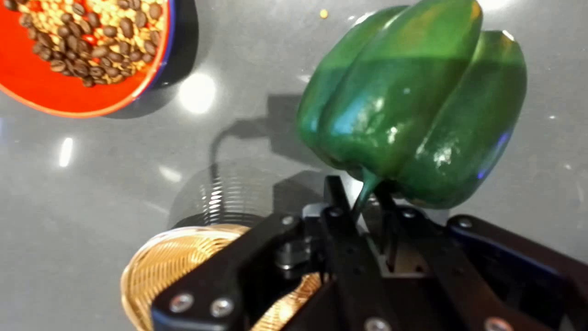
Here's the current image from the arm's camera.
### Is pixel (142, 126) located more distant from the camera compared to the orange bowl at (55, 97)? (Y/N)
Y

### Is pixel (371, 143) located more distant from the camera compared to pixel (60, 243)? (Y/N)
N

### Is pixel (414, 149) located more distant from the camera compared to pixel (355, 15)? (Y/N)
N

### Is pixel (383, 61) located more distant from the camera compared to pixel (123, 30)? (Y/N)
N

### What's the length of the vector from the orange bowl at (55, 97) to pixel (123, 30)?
0.065 meters

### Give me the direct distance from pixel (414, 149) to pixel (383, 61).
0.032 meters

